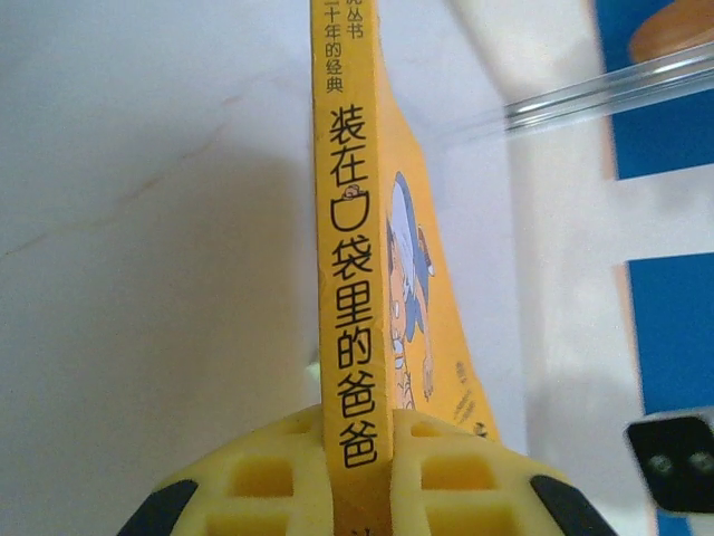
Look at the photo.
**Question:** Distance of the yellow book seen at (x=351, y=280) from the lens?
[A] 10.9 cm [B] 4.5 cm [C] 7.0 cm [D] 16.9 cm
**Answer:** C

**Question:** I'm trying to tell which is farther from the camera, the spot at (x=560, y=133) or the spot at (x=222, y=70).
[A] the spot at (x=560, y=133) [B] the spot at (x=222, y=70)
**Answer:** A

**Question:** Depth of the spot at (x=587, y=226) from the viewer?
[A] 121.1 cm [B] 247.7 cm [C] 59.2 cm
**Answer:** C

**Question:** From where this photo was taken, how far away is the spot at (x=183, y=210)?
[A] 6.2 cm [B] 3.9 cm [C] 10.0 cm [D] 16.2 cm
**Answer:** D

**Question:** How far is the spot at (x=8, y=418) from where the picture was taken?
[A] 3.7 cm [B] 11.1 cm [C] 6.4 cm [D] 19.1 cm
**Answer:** B

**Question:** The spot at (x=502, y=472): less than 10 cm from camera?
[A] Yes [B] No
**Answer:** A

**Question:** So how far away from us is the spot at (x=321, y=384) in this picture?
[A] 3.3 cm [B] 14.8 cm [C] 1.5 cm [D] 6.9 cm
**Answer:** D

